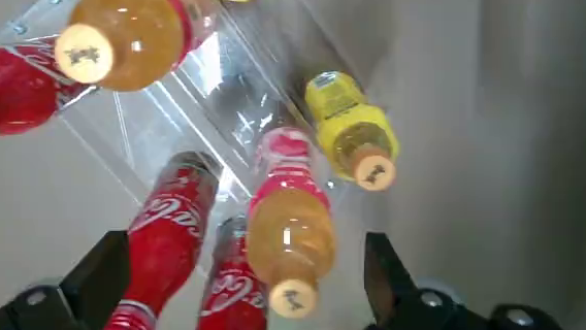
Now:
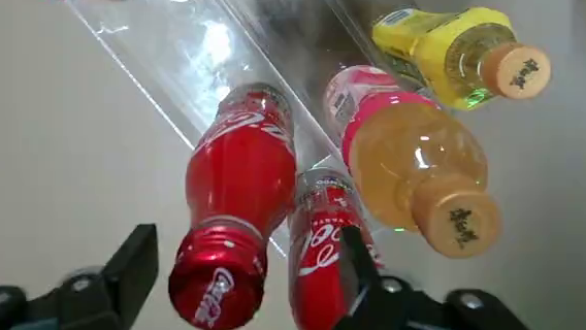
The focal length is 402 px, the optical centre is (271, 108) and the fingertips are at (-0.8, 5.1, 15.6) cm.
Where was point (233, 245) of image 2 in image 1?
[128, 325]
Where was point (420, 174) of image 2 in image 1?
[282, 255]
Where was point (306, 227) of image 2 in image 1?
[216, 273]
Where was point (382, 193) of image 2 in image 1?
[260, 262]
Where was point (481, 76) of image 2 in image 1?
[349, 168]
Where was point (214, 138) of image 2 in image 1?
[137, 227]
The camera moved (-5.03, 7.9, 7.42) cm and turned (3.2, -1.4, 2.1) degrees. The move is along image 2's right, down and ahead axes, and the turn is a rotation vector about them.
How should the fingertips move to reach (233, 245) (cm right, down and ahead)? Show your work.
Same point in image 1: (128, 325)
Lens distortion: small
Corrected for the turn = (128, 325) rotated by (-3.2, 1.4, -2.1) degrees = (143, 358)
Shift in y = 358 − 245 = 113 px
Pixels from centre = 358 − 108 = 250 px
Depth = (focal length × move down − pixels from centre × move ahead) ÷ shift = (402 × 7.9 − 250 × 7.42) ÷ 113 = (3175.8 − 1855) ÷ 113 = 1320.8 ÷ 113 = 11.7 cm
Right of the camera = (x − centre x) × depth ÷ focal length = (233 − 271) × 11.7 ÷ 402 = -1.1 cm
Down from the camera = (y − centre y) × depth ÷ focal length = (245 − 108) × 11.7 ÷ 402 = 4.0 cm
Offset = (right, down, depth) − fingertips = (-1.1, 4.0, 11.7) − (-0.8, 5.1, 15.6) = (-0.3, -1.1, -3.9) cm
Is that point where the fingertips would close? maybe
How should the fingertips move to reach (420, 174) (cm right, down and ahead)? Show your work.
Same point in image 1: (282, 255)
Lens distortion: small
Corrected for the turn = (282, 255) rotated by (-3.2, 1.4, -2.1) degrees = (298, 280)
Shift in x = 298 − 420 = -122 px
Pixels from centre = 298 − 271 = 27 px
Depth = (focal length × move right − pixels from centre × move ahead) ÷ shift = (402 × (-5.03) − 27 × 7.42) ÷ (-122) = (-2022.06 − 200.34) ÷ (-122) = -2222.4 ÷ (-122) = 18.2 cm
Right of the camera = (x − centre x) × depth ÷ focal length = (420 − 271) × 18.2 ÷ 402 = 6.7 cm
Down from the camera = (y − centre y) × depth ÷ focal length = (174 − 108) × 18.2 ÷ 402 = 3.0 cm
Offset = (right, down, depth) − fingertips = (6.7, 3.0, 18.2) − (-0.8, 5.1, 15.6) = (7.5, -2.1, 2.6) cm
Is that point where the fingertips would close? no
